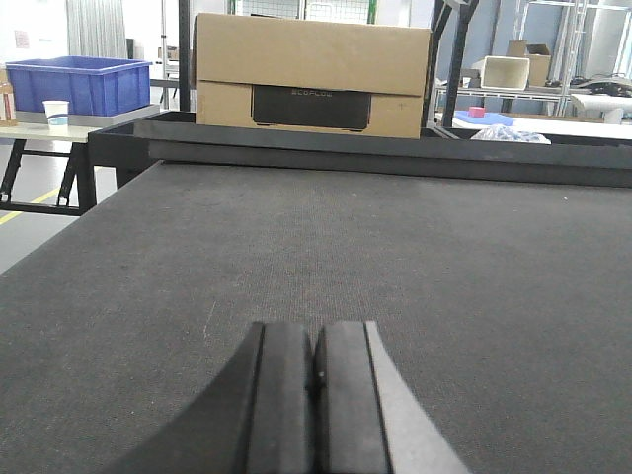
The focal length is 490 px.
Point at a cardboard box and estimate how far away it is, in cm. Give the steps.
Pixel: (311, 73)
Edge pixels: (194, 68), (425, 83)
Span in pixels = √((425 - 194)² + (83 - 68)²) = 231 px
Physical span ≈ 45.5 cm
Depth = focal length × physical span / span in pixels = 490 × 45.5 / 231 = 96.5 cm
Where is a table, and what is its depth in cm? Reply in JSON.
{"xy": [296, 237], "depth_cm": 62.3}
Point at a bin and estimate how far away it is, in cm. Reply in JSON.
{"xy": [79, 83], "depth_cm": 142.8}
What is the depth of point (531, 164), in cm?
97.2
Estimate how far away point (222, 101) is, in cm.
94.9
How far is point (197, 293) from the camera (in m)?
0.47
